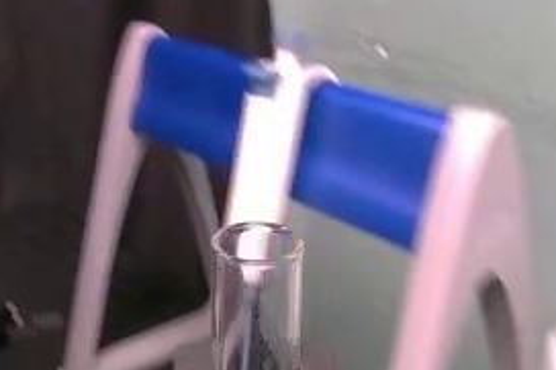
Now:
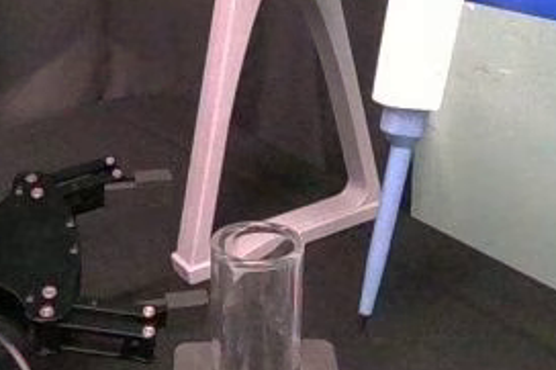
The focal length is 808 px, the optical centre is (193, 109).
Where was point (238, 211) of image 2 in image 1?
[117, 325]
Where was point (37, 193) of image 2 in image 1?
out of view
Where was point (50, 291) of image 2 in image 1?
out of view
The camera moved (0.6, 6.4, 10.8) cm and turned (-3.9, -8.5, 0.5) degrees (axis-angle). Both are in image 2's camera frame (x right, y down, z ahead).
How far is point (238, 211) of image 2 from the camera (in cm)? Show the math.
Same point in image 1: (117, 325)
Lens distortion: small
Without the rotation = (117, 325) rotated by (3.9, 8.5, -0.5) degrees = (239, 267)
Shift in y = 267 - 211 = 56 px
Pixels from centre = 267 - 109 = 158 px
Depth = (focal length × move down - pixels from centre × move ahead) / shift = (808 × 6.4 - 158 × 10.8) / 56 = (5171.2 - 1706.4) / 56 = 3464.8 / 56 = 61.9 cm
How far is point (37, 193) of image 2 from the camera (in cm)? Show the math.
Same point in image 1: out of view, so can't triangulate
Depth by eye ≈ 37.9 cm
